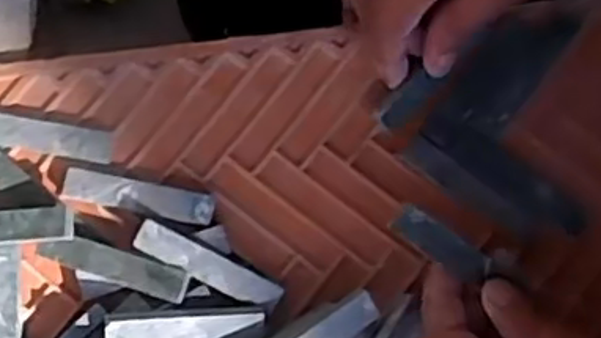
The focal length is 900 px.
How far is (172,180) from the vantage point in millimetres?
383

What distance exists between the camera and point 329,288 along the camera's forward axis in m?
0.379

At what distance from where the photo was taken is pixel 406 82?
0.384 m

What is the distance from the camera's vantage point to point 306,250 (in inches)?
15.04

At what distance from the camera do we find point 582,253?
38.1 cm

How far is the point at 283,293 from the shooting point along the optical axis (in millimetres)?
376

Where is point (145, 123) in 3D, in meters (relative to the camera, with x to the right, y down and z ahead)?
(-0.067, -0.020, 0.386)

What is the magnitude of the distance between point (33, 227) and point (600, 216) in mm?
233

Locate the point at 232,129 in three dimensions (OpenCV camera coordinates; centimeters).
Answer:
(-2.9, -1.7, 38.8)

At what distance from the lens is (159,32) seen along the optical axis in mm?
850

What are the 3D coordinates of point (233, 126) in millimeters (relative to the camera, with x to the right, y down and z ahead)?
(-29, -18, 388)

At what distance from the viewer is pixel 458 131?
38.6cm

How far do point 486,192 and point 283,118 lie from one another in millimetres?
91

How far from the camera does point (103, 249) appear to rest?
361mm

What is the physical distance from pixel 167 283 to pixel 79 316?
40mm

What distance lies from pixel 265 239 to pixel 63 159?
9.2cm

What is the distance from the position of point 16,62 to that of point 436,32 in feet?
0.587

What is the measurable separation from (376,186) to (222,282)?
0.078 m
